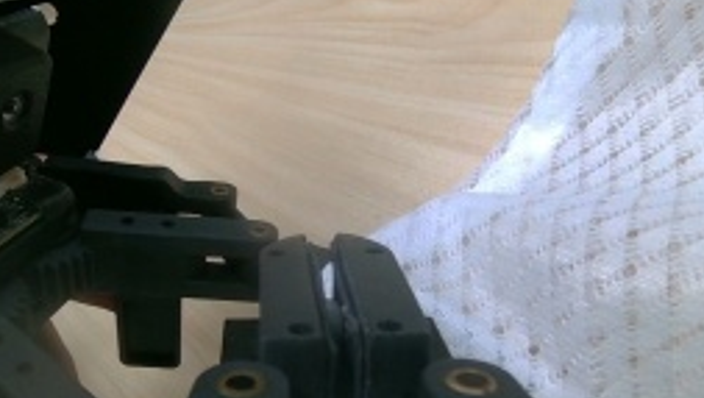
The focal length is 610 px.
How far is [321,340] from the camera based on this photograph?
0.245 ft

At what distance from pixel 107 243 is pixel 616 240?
119 millimetres

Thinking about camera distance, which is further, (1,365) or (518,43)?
(518,43)

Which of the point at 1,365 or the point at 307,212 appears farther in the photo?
the point at 307,212

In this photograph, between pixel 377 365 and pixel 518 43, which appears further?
pixel 518 43

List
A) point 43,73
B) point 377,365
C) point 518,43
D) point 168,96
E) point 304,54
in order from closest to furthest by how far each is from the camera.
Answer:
1. point 377,365
2. point 43,73
3. point 518,43
4. point 304,54
5. point 168,96

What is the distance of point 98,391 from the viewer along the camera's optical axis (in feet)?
0.851

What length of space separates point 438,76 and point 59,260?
0.134m

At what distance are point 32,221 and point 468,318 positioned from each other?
4.33 inches

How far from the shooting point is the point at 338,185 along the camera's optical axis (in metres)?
0.217

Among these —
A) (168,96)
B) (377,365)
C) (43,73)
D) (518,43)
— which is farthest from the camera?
(168,96)

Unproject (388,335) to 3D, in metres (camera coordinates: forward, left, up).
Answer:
(0.073, -0.004, -0.017)

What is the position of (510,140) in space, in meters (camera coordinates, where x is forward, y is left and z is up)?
(0.179, -0.043, 0.016)

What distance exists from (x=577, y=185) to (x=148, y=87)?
10.60 inches

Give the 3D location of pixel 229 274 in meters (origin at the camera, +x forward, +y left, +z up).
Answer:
(0.153, 0.032, -0.019)

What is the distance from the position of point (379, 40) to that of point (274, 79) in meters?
0.057

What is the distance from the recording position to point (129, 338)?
0.160m

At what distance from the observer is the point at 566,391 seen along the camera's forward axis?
139 mm

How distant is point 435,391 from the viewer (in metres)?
0.066

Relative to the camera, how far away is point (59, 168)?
160 millimetres

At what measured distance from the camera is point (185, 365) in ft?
0.750

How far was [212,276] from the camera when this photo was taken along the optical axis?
0.151 meters

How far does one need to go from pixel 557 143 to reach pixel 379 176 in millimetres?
60
